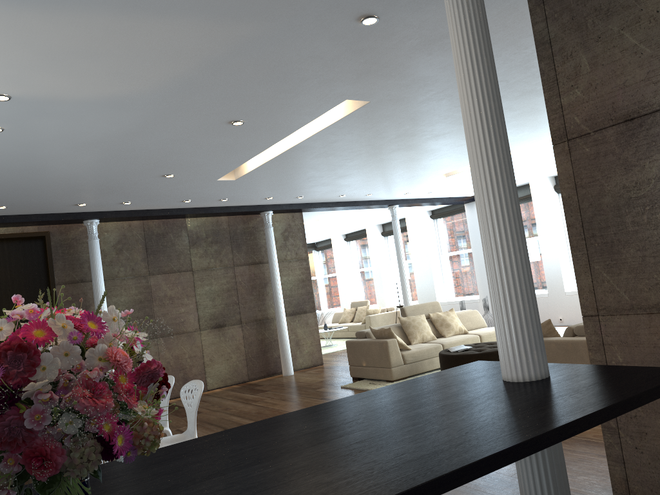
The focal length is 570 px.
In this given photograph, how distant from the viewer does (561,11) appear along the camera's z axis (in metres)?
3.25

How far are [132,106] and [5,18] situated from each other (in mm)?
1487

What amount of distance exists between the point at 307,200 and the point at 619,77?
7.39 meters

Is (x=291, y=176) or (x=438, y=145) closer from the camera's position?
(x=438, y=145)

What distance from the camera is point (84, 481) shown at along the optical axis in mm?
1386

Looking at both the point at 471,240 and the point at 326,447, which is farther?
the point at 471,240

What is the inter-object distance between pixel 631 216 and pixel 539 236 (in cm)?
909

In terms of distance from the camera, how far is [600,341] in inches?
126

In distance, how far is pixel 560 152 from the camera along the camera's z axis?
10.9ft

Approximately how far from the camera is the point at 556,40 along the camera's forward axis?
3.29m

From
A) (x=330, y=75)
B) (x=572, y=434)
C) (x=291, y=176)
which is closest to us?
(x=572, y=434)

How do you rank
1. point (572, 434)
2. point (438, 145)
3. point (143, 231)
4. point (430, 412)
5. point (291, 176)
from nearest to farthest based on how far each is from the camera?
point (572, 434), point (430, 412), point (438, 145), point (291, 176), point (143, 231)

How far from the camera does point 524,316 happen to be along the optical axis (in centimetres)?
215

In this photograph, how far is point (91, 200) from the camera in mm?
7634

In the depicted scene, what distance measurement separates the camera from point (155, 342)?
29.7ft

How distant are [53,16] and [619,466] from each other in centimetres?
391

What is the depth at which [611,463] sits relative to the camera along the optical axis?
321cm

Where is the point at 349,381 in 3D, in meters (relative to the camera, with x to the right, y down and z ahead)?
(0.28, 1.97, 8.38)

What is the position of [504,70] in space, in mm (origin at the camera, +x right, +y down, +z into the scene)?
(1472, -1494, 4826)

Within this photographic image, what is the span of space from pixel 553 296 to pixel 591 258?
889 centimetres

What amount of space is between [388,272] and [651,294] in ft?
35.8

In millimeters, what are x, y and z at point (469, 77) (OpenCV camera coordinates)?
(548, -670, 2245)

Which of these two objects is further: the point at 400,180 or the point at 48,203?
the point at 400,180
